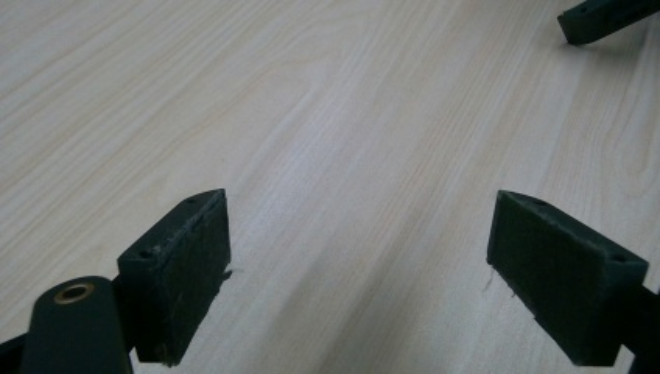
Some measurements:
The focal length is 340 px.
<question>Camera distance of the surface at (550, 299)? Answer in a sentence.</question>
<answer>The surface at (550, 299) sits 76mm from the camera.</answer>
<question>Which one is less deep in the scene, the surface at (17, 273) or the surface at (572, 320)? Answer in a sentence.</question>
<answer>The surface at (17, 273) and the surface at (572, 320) differ in depth, and the closer of them is the surface at (572, 320).</answer>
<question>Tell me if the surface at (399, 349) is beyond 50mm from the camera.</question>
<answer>yes</answer>
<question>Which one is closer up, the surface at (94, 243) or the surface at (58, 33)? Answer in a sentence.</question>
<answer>Looking at the surface at (94, 243) and the surface at (58, 33), what sits nearer the lens is the surface at (94, 243).</answer>
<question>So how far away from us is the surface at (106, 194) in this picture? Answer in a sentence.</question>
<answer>In this image, the depth of the surface at (106, 194) is roughly 158mm.</answer>
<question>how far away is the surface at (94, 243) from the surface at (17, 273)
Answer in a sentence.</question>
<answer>distance from the surface at (17, 273) to the surface at (94, 243) is roughly 31mm</answer>
